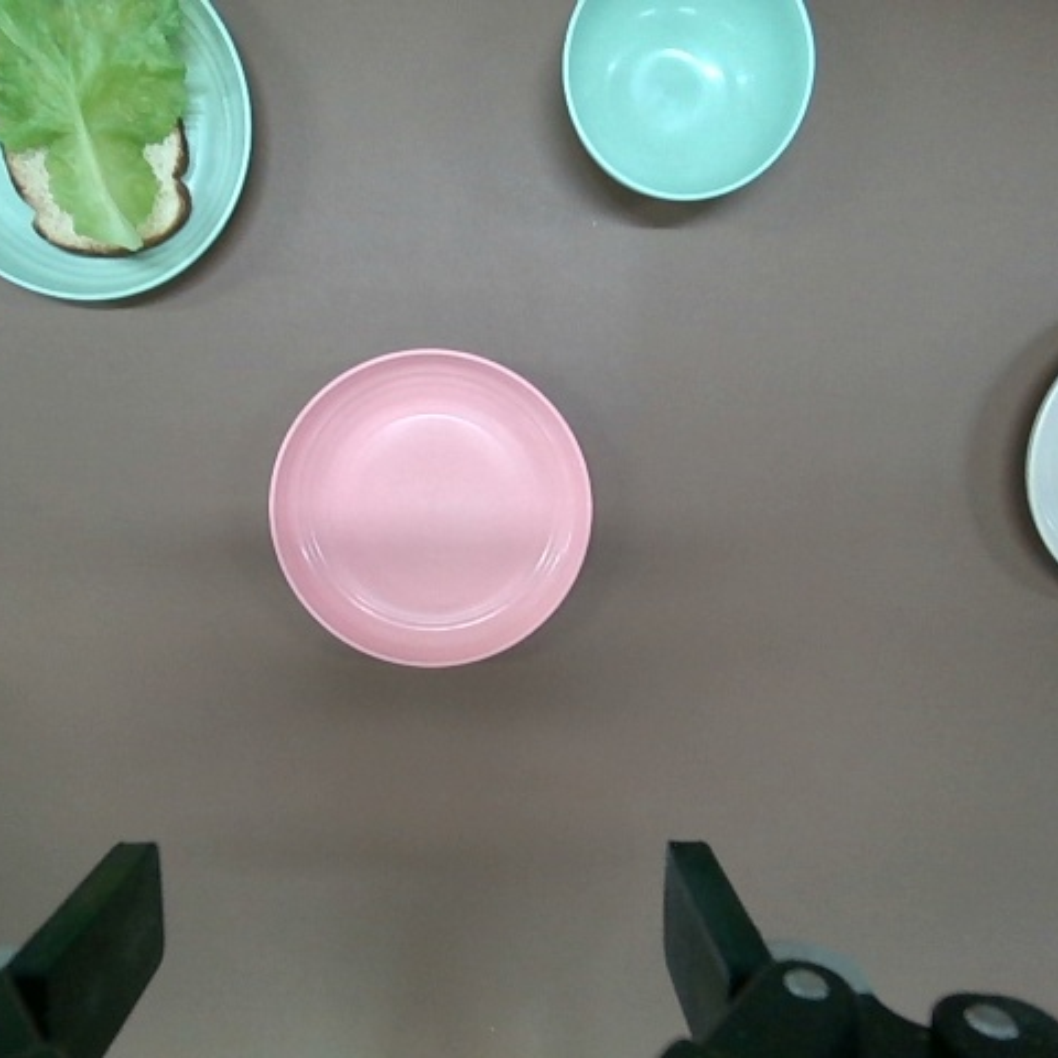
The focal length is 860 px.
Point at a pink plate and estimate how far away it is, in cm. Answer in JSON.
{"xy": [430, 483], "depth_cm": 54.3}
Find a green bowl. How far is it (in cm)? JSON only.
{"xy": [686, 89], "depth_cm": 49.4}
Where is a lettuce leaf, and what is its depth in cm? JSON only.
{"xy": [82, 76], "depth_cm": 46.8}
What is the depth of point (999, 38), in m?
0.498
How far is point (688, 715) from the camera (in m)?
0.580
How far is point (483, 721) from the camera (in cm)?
58.0
